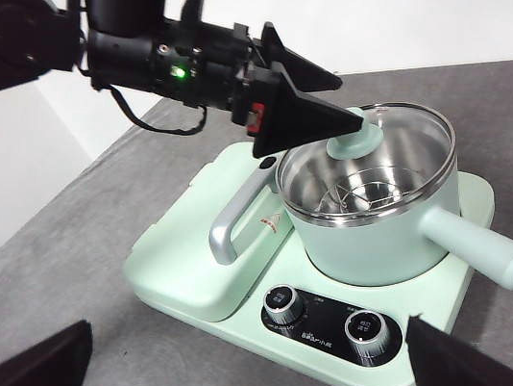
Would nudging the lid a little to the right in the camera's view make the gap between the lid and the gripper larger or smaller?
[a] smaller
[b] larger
b
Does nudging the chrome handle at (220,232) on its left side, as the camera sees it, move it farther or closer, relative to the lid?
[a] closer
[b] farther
a
